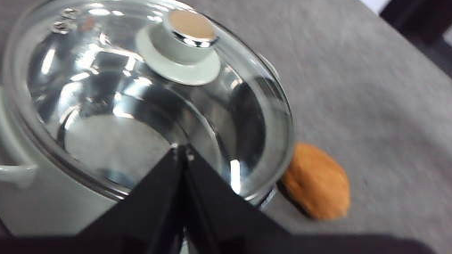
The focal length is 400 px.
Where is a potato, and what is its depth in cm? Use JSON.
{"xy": [316, 180], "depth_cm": 43.8}
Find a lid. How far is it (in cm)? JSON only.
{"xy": [114, 86], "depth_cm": 42.0}
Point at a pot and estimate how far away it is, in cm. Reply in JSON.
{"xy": [43, 197], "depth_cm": 26.4}
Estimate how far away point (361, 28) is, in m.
0.917
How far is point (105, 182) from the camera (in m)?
0.242
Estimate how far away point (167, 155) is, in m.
0.120
